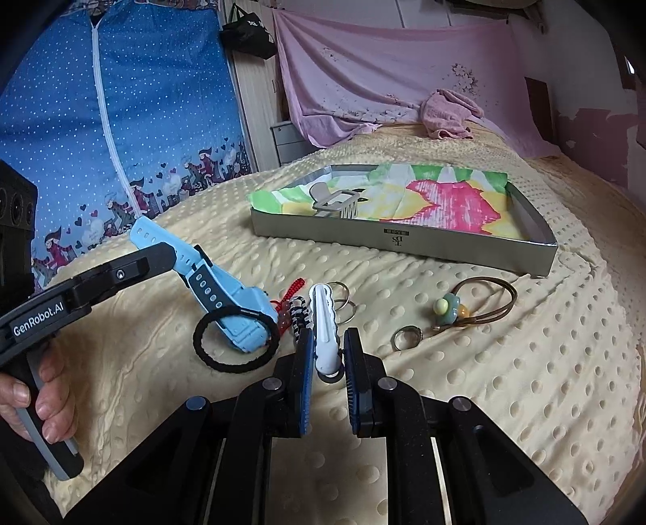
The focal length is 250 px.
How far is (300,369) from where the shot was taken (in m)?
0.09

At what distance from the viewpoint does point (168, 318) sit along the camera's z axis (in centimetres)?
20.8

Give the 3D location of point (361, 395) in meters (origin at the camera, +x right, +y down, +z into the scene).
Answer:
(0.012, 0.041, 0.074)

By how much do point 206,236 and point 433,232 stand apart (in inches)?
11.30

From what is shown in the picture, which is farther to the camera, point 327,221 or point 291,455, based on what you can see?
point 327,221

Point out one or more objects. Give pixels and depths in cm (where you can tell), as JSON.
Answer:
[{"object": "white wavy-edged hair clip", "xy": [323, 322], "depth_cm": 12.4}, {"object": "red braided cord", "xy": [287, 296]}, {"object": "black-and-white striped band", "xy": [301, 317]}, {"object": "light blue plastic wristwatch", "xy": [248, 334], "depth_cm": 16.1}, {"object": "yellow dotted blanket", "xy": [524, 383], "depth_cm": 10.3}, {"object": "grey shallow cardboard box", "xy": [403, 238], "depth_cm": 21.8}]

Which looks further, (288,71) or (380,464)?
(288,71)

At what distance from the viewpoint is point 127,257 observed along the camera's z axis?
0.358ft

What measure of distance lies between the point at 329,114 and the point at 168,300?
1.40 meters

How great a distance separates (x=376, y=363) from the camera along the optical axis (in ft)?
0.30

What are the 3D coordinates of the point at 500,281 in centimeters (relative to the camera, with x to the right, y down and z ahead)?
(14.5, 0.8, 16.8)

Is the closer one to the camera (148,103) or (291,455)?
(291,455)

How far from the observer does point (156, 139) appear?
0.71 metres

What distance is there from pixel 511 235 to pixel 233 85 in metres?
1.44

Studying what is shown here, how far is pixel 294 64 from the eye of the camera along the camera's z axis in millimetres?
1222

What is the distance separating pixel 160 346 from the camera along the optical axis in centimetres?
18.7

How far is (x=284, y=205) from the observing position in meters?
0.35

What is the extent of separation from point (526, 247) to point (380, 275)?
5.49 inches
